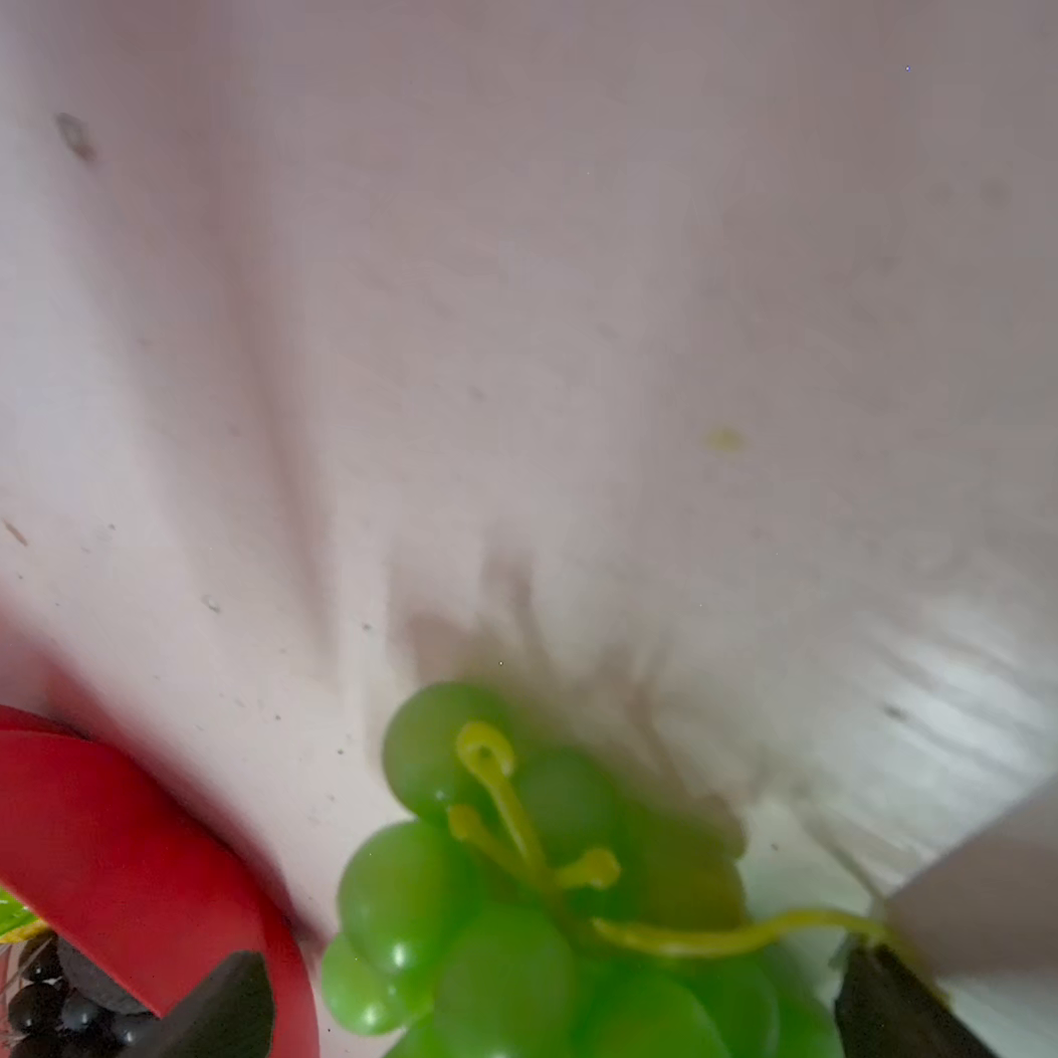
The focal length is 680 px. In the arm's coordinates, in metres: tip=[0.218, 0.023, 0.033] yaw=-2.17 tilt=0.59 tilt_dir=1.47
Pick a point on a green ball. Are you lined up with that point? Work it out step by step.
Green ball: pixel (410, 881)
Where the gripper would land: (549, 988)
Error right in the picture ≈ -0.018 m
Error up in the picture ≈ 0.016 m
Picture right, in the arm's axes = (cos(yaw), sin(yaw)) = (cos(-2.17), sin(-2.17)) = (-0.564, -0.826)
Picture up, in the arm's axes = (-sin(yaw), cos(yaw)) = (0.826, -0.564)
Move = error right × picture right + error up × picture up = -0.018 × (-0.564, -0.826) + 0.016 × (0.826, -0.564) = (0.023, 0.006) m
New position = tip + move = (0.218, 0.023) + (0.023, 0.006) = (0.241, 0.029) m
Length of the move = √(0.023² + 0.006²) = 0.024 m
Lined up (within 0.02 m)? 0.024 ≥ 0.02, so no
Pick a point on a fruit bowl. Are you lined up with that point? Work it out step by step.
Fruit bowl: pixel (35, 797)
Where the gripper would land: (549, 988)
Error right in the picture ≈ -0.181 m
Error up in the picture ≈ -0.084 m, after correcting for the viewing angle (in raw pixels, the point is above the landing spot)
Picture right, in the arm's axes = (cos(yaw), sin(yaw)) = (cos(-2.17), sin(-2.17)) = (-0.564, -0.826)
Picture up, in the arm's axes = (-sin(yaw), cos(yaw)) = (0.826, -0.564)
Move = error right × picture right + error up × picture up = -0.181 × (-0.564, -0.826) + (-0.084) × (0.826, -0.564) = (0.033, 0.197) m
New position = tip + move = (0.218, 0.023) + (0.033, 0.197) = (0.251, 0.220) m
Length of the move = √(0.033² + 0.197²) = 0.200 m
Lined up (within 0.02 m)? 0.200 ≥ 0.02, so no
